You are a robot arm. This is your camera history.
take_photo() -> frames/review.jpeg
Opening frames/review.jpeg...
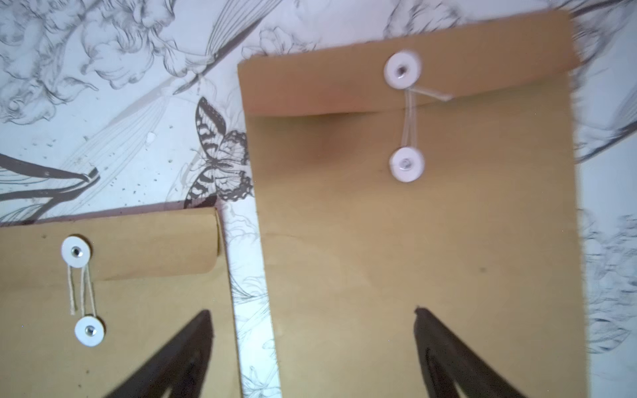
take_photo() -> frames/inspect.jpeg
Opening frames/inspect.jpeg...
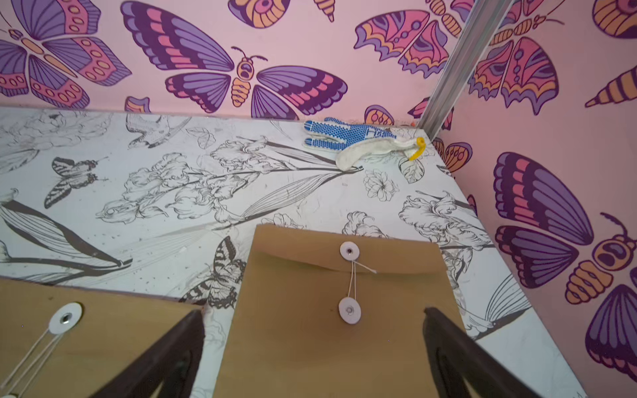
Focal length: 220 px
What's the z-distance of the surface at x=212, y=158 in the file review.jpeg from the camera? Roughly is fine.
18 centimetres

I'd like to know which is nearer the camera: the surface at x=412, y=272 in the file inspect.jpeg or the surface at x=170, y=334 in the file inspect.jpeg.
the surface at x=170, y=334 in the file inspect.jpeg

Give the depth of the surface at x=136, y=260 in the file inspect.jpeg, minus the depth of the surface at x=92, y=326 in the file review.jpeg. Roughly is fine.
6 centimetres

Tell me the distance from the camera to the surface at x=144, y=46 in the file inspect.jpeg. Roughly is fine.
38 centimetres

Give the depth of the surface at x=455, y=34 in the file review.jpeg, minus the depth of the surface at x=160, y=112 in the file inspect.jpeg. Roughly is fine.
-29 centimetres

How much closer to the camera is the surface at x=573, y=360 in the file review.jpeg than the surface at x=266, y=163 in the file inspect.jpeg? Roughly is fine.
19 centimetres

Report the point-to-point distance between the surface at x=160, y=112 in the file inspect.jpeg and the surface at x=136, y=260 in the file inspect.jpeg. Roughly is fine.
32 centimetres

